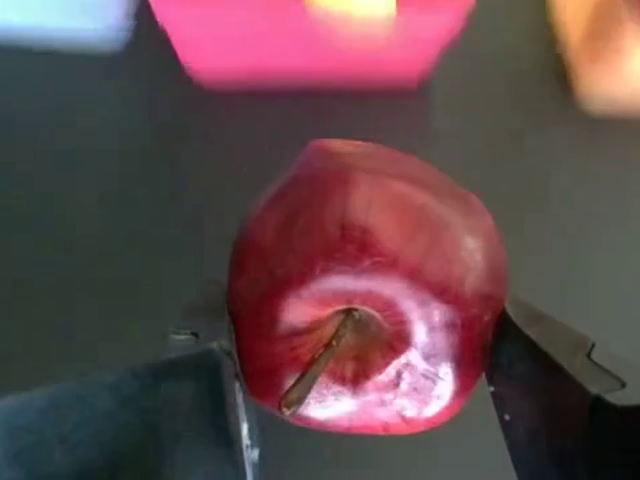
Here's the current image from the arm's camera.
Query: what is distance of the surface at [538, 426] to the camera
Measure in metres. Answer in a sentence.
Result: In camera coordinates, the surface at [538, 426] has a depth of 0.071 m.
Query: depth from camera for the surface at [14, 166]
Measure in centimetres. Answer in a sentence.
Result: The range from the camera to the surface at [14, 166] is 26.1 cm.
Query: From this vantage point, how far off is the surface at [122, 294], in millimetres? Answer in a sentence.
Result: From the viewpoint of this photo, the surface at [122, 294] is 237 mm away.
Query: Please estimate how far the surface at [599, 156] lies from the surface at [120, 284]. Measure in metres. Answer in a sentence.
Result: The surface at [599, 156] and the surface at [120, 284] sit about 0.327 m from each other.
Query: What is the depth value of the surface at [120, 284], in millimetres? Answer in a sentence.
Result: From the viewpoint of this photo, the surface at [120, 284] is 239 mm away.
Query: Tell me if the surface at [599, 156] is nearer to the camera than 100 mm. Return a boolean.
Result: False
